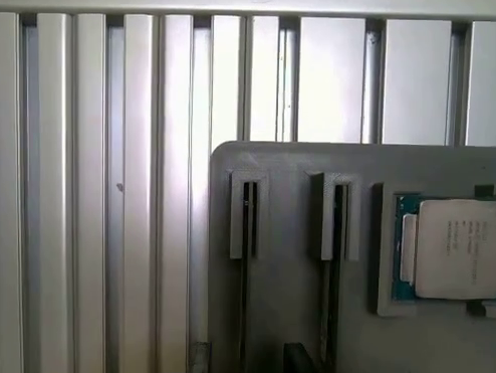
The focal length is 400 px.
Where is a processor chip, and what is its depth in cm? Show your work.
Pixel: (455, 243)
Edges: (454, 300), (457, 199)
Size in the image = √((457 - 454)² + (300 - 199)²) = 101 px
Physical size ≈ 4.3 cm
Depth = focal length × physical size / size in the image = 400 × 4.3 / 101 = 17.0 cm
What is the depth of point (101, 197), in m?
0.189
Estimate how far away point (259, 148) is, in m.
0.178
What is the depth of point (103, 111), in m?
0.186
